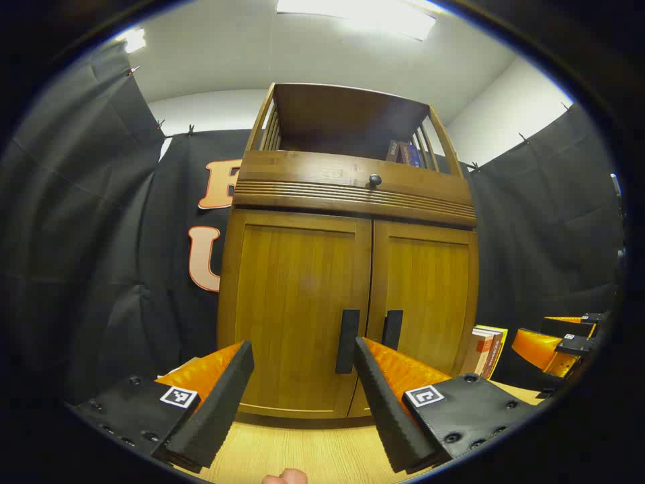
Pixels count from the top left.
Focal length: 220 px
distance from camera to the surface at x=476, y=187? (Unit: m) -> 1.084 metres
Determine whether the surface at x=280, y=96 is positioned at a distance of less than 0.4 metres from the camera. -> nope
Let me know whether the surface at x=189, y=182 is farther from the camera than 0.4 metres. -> yep
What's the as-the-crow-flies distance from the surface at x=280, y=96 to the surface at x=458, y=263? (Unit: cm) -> 81.7 centimetres
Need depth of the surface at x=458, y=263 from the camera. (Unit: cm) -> 41.2 centimetres
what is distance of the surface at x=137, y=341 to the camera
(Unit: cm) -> 60.8 centimetres
